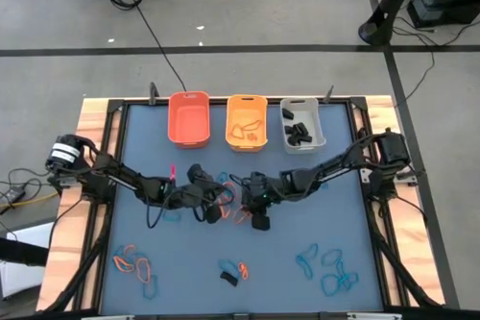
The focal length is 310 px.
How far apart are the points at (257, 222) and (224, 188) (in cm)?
15.8
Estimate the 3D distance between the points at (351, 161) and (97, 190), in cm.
70.3
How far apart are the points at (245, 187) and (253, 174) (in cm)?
8.8
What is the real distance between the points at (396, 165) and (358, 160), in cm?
8.0
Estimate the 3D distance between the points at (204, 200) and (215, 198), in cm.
3.2
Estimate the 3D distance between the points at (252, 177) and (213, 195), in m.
0.139
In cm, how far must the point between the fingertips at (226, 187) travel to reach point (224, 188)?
1.5
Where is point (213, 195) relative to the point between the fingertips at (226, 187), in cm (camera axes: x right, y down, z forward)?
-3.6, 1.5, -6.6
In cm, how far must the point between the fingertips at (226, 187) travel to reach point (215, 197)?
8.0
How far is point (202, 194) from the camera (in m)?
0.887
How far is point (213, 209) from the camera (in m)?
0.898
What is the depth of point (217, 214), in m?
0.891
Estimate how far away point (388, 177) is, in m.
0.823
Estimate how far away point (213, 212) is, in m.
0.895
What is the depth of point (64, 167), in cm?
67.3
